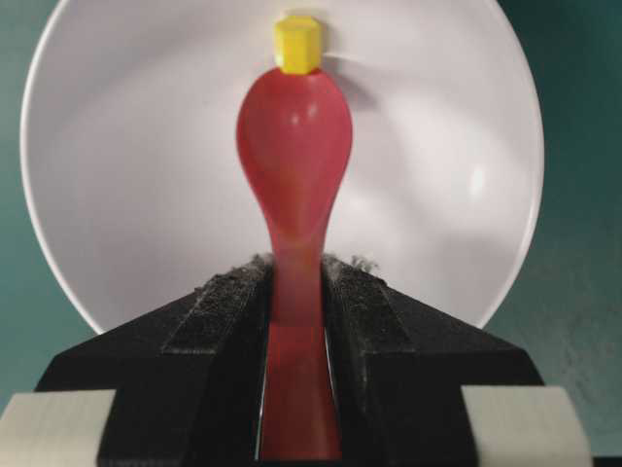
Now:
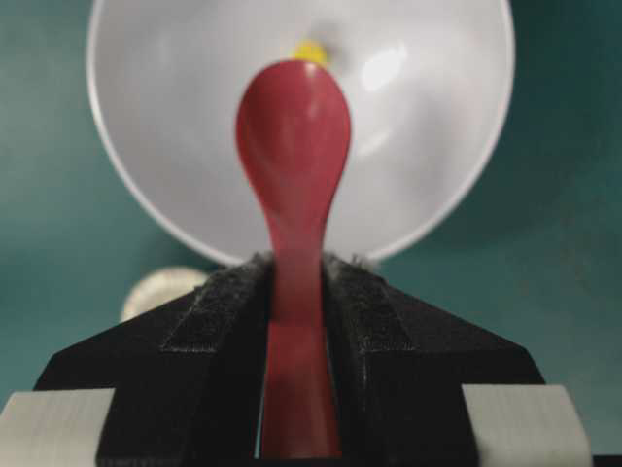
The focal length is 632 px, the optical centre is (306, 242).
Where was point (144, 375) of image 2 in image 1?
on the gripper
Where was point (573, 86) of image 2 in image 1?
[601, 178]
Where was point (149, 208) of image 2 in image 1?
[91, 321]
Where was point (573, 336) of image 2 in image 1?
hidden
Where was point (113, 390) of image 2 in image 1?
on the gripper
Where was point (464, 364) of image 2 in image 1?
on the gripper
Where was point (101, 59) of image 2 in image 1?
[37, 136]
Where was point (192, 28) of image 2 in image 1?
[155, 87]
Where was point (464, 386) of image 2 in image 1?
on the gripper
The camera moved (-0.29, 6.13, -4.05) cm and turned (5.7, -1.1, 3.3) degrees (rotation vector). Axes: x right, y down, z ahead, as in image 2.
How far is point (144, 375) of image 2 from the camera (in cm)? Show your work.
Match in image 1: it moves with the camera, so can't triangulate
Depth by eye ≈ 8.6 cm
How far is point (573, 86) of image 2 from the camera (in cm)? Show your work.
Match in image 1: (601, 178)
Lens distortion: small
Corrected for the turn = (601, 178) rotated by (-5.7, 1.1, -3.3) degrees = (612, 224)
Disparity in y = 224 − 86 = 138 px
Pixels from centre = 224 − 242 = -18 px
Depth = (focal length × move down − pixels from centre × move ahead) ÷ disparity = (632 × 6.13 − (-18) × (-4.05)) ÷ 138 = (3874.16 − 72.9) ÷ 138 = 3801.26 ÷ 138 = 27.5 cm
